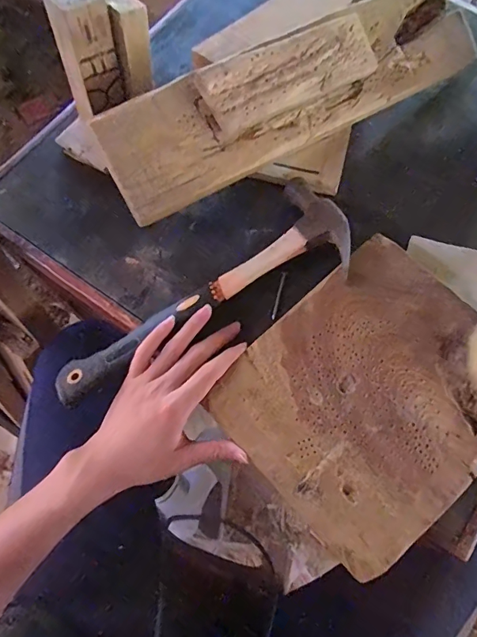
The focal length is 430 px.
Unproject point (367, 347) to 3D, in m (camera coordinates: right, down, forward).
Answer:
(0.125, 0.028, 0.410)

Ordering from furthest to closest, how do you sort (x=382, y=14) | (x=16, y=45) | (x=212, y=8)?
(x=16, y=45) > (x=212, y=8) > (x=382, y=14)

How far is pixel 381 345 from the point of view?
41.0 centimetres

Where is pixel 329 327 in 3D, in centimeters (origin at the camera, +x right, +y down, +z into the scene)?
(9.0, 0.9, 42.1)

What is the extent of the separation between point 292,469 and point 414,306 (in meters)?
0.20

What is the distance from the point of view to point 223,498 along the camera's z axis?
3.294ft

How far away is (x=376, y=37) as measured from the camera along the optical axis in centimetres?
46.5

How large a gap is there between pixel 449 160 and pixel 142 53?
365mm

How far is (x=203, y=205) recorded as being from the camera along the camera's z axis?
1.594 feet

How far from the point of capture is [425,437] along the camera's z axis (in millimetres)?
381

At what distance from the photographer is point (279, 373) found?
410mm

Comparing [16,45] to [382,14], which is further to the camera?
[16,45]

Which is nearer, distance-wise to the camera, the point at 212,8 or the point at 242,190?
the point at 242,190

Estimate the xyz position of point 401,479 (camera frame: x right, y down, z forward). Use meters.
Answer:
(0.144, 0.142, 0.374)

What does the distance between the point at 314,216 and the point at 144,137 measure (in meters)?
0.18

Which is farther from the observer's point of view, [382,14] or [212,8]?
[212,8]

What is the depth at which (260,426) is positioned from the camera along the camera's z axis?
39.4cm

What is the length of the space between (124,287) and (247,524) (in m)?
0.75

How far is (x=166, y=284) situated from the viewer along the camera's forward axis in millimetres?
468

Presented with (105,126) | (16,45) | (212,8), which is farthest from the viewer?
(16,45)

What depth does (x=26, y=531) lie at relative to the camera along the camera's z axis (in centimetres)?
37.2

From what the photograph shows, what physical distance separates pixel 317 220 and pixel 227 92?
0.15 m

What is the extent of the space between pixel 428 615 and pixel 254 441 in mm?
315
